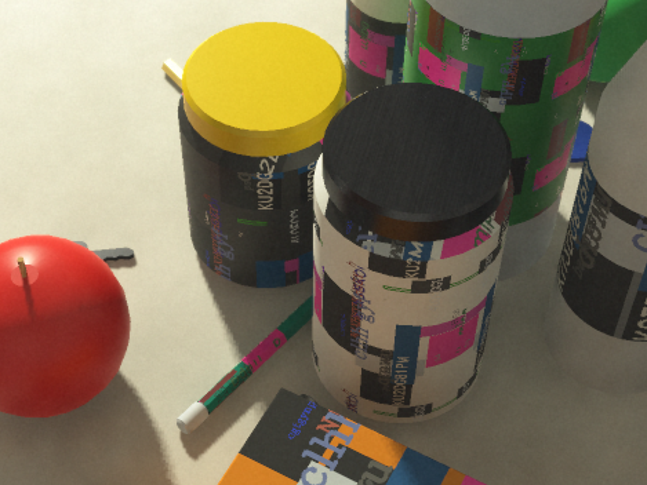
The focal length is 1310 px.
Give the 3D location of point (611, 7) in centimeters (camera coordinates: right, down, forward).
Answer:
(13.9, -11.4, 63.5)

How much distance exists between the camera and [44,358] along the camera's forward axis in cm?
50.2

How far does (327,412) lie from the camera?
19.22 inches

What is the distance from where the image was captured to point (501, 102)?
0.505 metres

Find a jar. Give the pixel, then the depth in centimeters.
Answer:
[257, 148], 51.7 centimeters

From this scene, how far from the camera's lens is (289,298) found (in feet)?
1.935

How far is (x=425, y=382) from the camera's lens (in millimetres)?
520

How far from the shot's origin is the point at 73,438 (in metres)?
0.543

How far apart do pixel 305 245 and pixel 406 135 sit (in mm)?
116

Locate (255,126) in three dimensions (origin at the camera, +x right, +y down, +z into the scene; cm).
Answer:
(-2.7, -4.6, 51.4)

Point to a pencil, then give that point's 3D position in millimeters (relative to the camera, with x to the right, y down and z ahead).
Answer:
[244,368], at (-34, 54, 557)

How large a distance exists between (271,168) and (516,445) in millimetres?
153

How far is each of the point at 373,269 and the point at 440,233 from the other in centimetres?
3.0

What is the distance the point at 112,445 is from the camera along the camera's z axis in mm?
541

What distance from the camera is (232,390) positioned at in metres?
0.553
